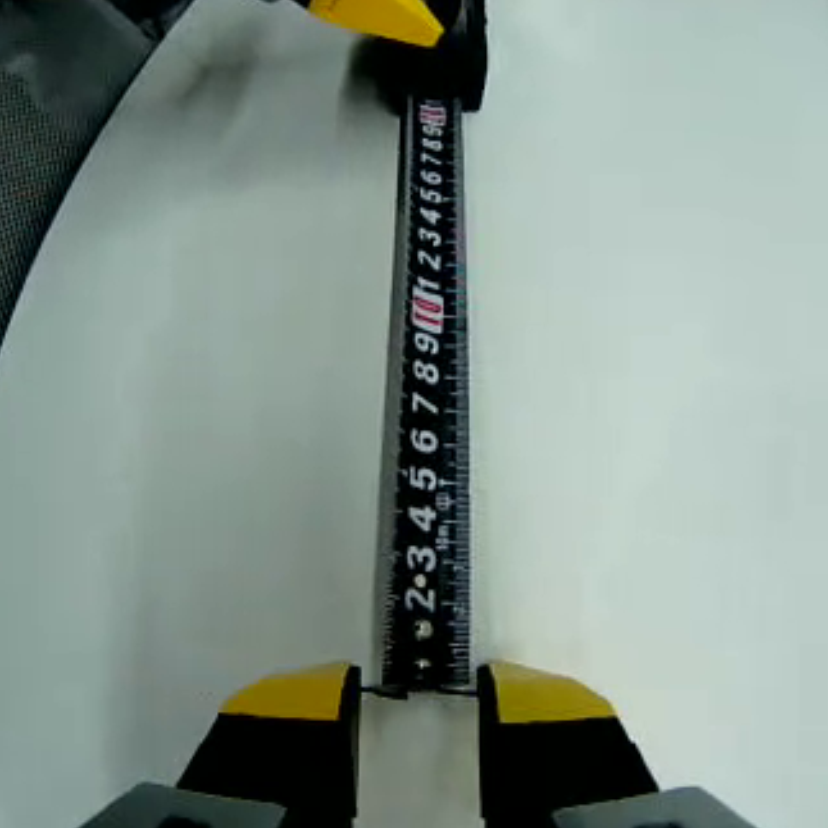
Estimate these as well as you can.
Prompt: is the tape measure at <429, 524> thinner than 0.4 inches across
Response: No.

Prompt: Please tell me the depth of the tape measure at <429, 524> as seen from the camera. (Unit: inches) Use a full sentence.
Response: The tape measure at <429, 524> has a depth from the camera of 5.3 inches.

